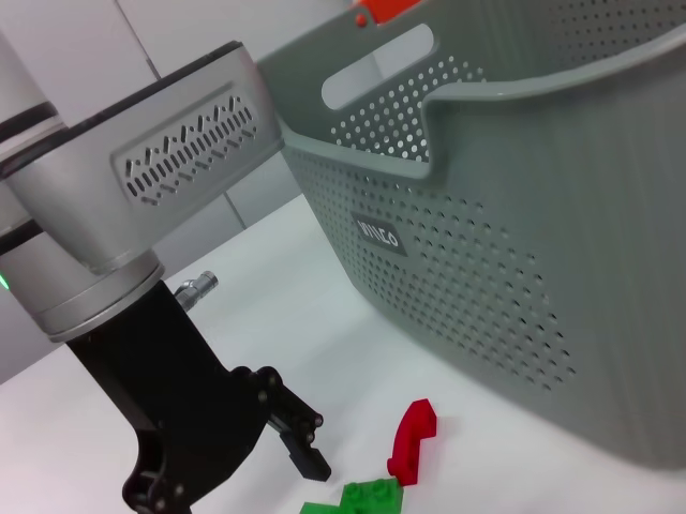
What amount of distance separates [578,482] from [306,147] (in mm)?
230

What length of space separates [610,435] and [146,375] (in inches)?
8.23

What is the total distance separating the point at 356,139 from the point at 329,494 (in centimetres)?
28.9

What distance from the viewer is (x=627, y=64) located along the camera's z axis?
183 millimetres

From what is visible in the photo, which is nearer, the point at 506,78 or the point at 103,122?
the point at 103,122

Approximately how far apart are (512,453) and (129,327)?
0.20 meters

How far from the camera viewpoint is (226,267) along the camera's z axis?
0.70 m

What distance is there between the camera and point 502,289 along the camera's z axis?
0.29 meters

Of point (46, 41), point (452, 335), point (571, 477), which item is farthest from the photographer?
point (46, 41)

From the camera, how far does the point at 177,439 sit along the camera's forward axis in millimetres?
288

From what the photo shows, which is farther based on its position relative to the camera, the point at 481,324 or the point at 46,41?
the point at 46,41

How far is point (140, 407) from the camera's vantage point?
27.8cm

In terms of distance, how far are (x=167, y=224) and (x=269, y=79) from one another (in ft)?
0.82

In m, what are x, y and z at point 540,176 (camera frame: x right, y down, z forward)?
(0.066, -0.029, 0.225)

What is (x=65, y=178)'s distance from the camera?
23.9 centimetres

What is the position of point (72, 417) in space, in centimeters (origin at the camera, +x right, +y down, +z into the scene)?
(-24.2, 13.7, 57.1)

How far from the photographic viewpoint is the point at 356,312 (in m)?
0.52

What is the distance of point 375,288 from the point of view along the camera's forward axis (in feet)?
1.48

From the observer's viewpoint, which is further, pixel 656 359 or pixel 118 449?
pixel 118 449

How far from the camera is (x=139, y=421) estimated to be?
0.29m

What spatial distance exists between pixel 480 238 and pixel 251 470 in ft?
0.76

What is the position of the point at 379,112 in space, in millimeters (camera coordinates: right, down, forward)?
(25, -123, 544)

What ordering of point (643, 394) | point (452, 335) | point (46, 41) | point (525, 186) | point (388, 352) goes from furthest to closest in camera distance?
point (46, 41) > point (388, 352) > point (452, 335) > point (643, 394) > point (525, 186)
